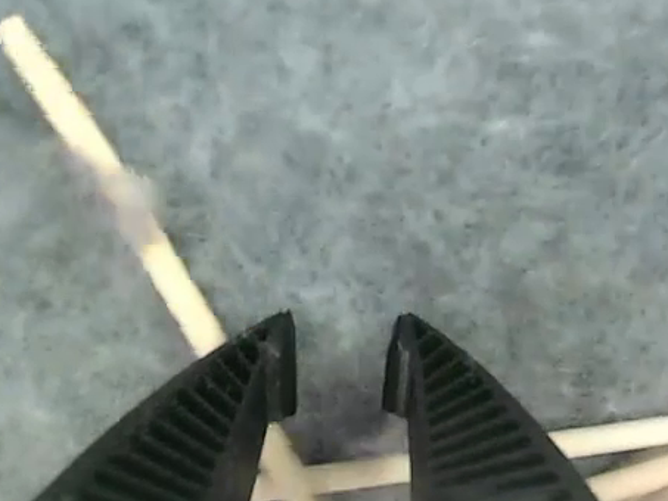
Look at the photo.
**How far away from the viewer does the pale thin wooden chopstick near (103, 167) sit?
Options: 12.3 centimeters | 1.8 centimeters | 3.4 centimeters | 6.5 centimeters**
12.3 centimeters

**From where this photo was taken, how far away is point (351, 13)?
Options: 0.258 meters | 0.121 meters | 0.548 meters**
0.121 meters

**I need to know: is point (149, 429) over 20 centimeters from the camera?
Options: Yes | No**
No

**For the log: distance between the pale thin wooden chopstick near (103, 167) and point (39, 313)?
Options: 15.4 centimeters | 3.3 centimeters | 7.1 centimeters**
3.3 centimeters

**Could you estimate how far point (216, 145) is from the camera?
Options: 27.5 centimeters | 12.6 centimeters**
12.6 centimeters

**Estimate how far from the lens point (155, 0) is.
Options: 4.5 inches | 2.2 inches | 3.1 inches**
4.5 inches

